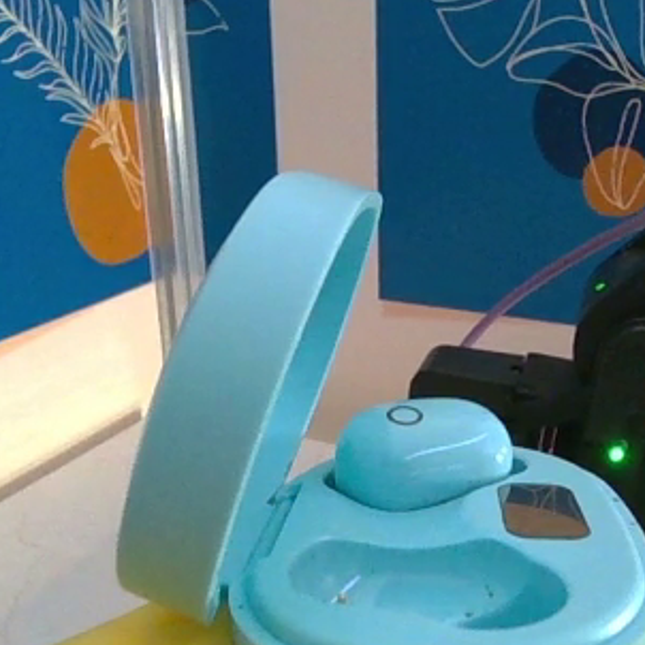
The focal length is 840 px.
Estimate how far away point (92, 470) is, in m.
0.76
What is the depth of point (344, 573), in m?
0.08
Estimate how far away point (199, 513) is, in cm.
7.3
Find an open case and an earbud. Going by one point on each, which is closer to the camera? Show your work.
Open case: at (438, 641), depth ~ 6.8 cm
Earbud: at (417, 449), depth ~ 9.1 cm
Comparison: 6.8 < 9.1
Closer to the camera: open case
